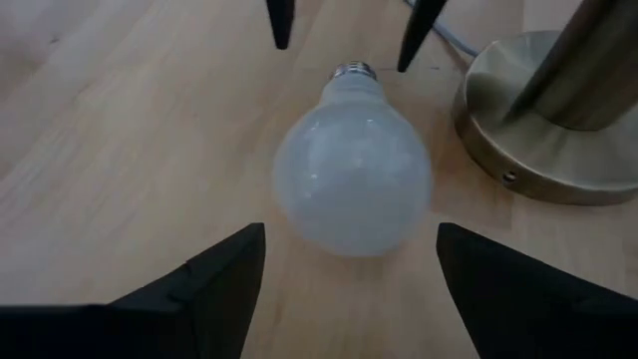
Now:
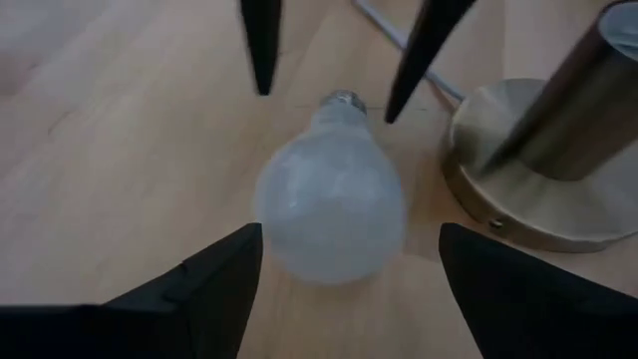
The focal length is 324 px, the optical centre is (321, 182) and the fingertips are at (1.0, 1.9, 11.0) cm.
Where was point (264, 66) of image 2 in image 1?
[282, 19]
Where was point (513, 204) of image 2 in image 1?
[530, 157]
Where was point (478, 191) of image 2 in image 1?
[493, 145]
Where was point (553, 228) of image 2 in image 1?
[572, 179]
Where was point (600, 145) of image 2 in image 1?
[621, 88]
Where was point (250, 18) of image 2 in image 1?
out of view
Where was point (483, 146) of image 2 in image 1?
[498, 100]
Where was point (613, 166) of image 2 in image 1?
[637, 115]
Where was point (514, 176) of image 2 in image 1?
[530, 128]
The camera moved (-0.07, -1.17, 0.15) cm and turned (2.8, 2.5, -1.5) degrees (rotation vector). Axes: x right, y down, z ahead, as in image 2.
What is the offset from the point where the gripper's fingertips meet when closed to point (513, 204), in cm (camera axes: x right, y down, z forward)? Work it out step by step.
In image 1: (530, 157)
Lens distortion: small
Corrected for the turn = (530, 157) rotated by (-2.8, -2.5, 1.5) degrees = (510, 178)
Parallax in y = 178 − 204 = -26 px
Pixels from centre = 178 − 182 = -4 px
Depth = (focal length × move down − pixels from centre × move ahead) / parallax = (324 × (-1.17) − (-4) × 0.15) / (-26) = (-379.08 − (-0.6)) / (-26) = -378.48 / (-26) = 14.6 cm
Right of the camera = (x − centre x) × depth / focal length = (513 − 321) × 14.6 / 324 = 8.7 cm
Down from the camera = (y − centre y) × depth / focal length = (204 − 182) × 14.6 / 324 = 1.0 cm
Offset = (right, down, depth) − fingertips = (8.7, 1.0, 14.6) − (1.0, 1.9, 11.0) = (7.7, -0.9, 3.6) cm
Between the fingers? no
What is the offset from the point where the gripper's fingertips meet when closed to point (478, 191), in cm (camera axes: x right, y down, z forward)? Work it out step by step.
In image 1: (493, 145)
Lens distortion: small
Corrected for the turn = (493, 145) rotated by (-2.8, -2.5, 1.5) degrees = (475, 166)
Parallax in y = 166 − 191 = -25 px
Pixels from centre = 166 − 182 = -16 px
Depth = (focal length × move down − pixels from centre × move ahead) / parallax = (324 × (-1.17) − (-16) × 0.15) / (-25) = (-379.08 − (-2.4)) / (-25) = -376.68 / (-25) = 15.1 cm
Right of the camera = (x − centre x) × depth / focal length = (478 − 321) × 15.1 / 324 = 7.3 cm
Down from the camera = (y − centre y) × depth / focal length = (191 − 182) × 15.1 / 324 = 0.4 cm
Offset = (right, down, depth) − fingertips = (7.3, 0.4, 15.1) − (1.0, 1.9, 11.0) = (6.3, -1.5, 4.1) cm
Between the fingers? no
